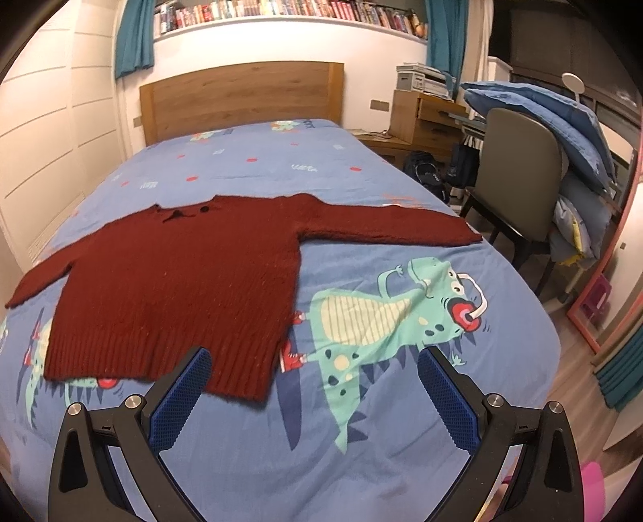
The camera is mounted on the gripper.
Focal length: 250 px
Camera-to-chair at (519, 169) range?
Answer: About 620 mm.
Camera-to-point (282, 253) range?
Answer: About 401 mm.
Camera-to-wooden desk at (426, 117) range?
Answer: About 1375 mm.
